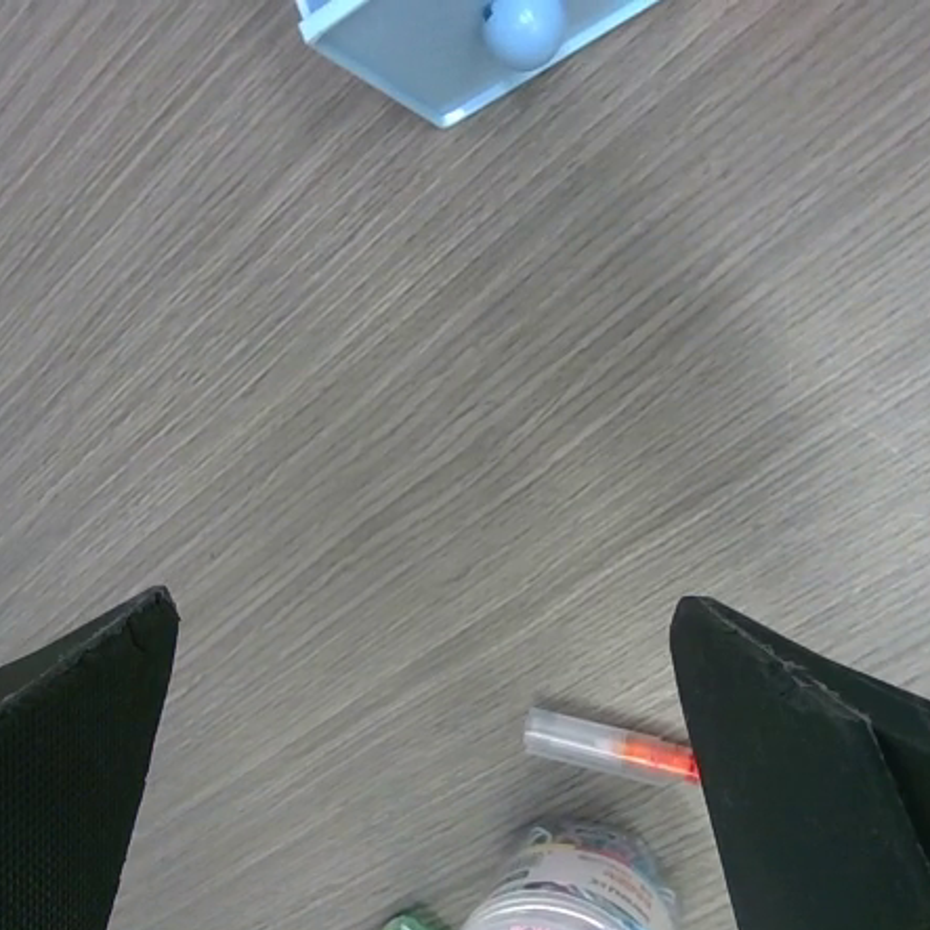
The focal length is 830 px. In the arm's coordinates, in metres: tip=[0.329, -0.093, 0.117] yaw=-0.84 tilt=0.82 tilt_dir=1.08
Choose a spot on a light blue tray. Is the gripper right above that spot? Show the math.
Light blue tray: pixel (418, 51)
Where the gripper would land: (554, 530)
Offset right in the picture ≈ -0.023 m
Offset up in the picture ≈ 0.118 m
Picture right, in the arm's axes = (cos(yaw), sin(yaw)) = (cos(-0.84), sin(-0.84)) = (0.667, -0.745)
Picture up, in the arm's axes = (-sin(yaw), cos(yaw)) = (0.745, 0.667)
Move = offset right · picture right + offset up · picture up = -0.023 · (0.667, -0.745) + 0.118 · (0.745, 0.667) = (0.073, 0.096) m
Goal = tip + move = (0.329, -0.093) + (0.073, 0.096) = (0.402, 0.003) m
Length of the move = √(0.073² + 0.096²) = 0.121 m
Lined up (within 0.02 m)? 0.121 ≥ 0.02, so no
